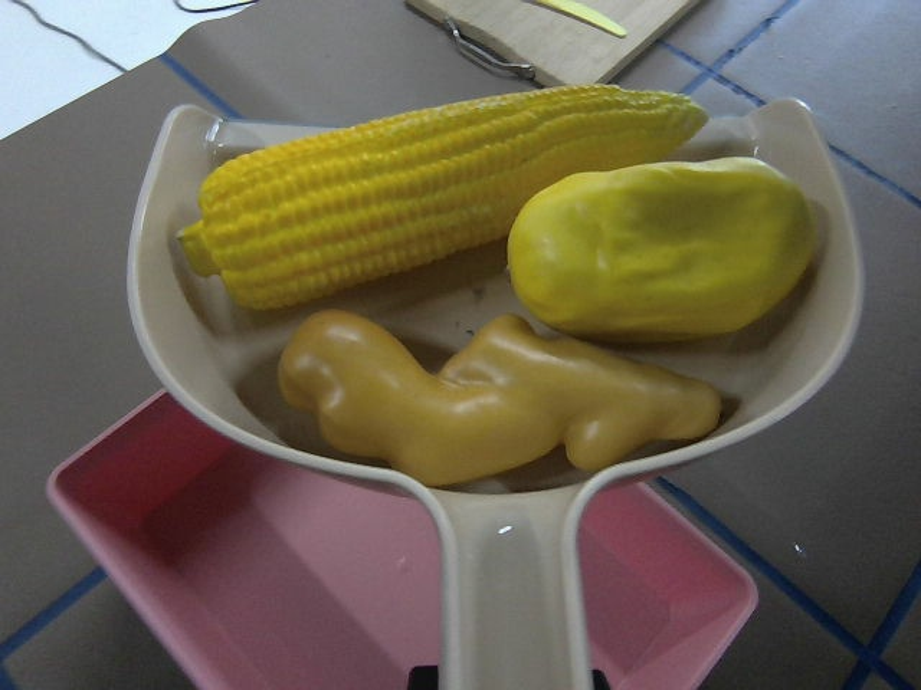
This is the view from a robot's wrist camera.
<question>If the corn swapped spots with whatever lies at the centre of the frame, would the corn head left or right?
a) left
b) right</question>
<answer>b)</answer>
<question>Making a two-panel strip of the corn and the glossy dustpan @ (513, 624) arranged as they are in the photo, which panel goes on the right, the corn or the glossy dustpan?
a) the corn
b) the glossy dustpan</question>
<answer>b)</answer>
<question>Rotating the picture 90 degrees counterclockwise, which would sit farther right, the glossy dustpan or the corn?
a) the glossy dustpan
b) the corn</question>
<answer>a)</answer>
